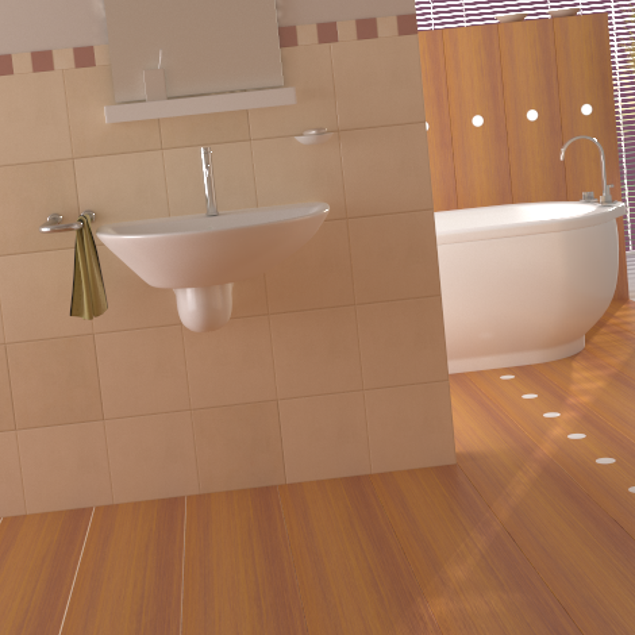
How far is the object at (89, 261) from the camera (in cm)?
344.5
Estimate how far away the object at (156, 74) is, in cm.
350.4
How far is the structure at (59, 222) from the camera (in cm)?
343.5
